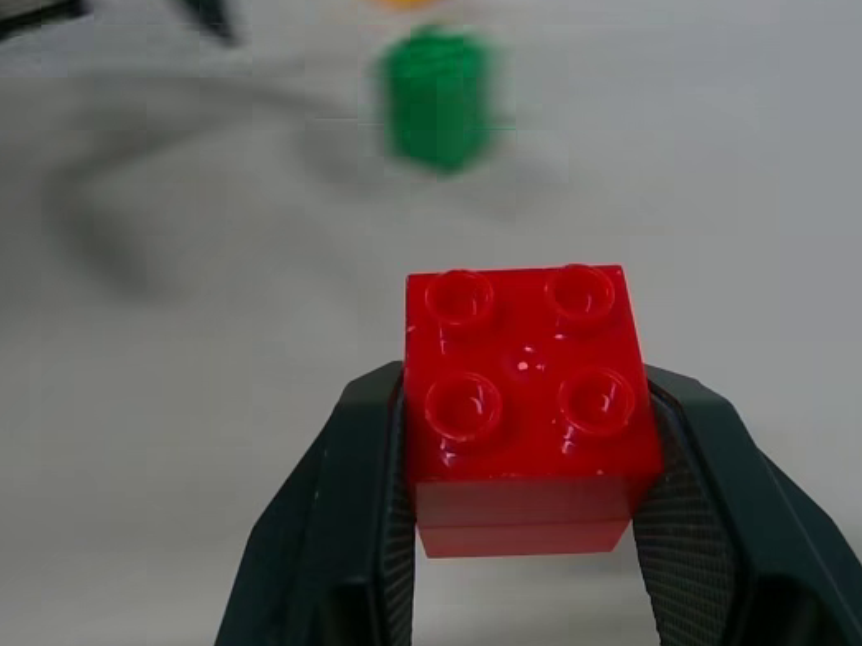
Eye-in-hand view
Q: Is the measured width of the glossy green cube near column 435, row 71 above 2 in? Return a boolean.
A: False
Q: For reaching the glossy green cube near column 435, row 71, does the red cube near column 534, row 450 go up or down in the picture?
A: Up
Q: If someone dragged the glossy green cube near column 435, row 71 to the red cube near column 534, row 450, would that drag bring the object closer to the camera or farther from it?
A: Closer
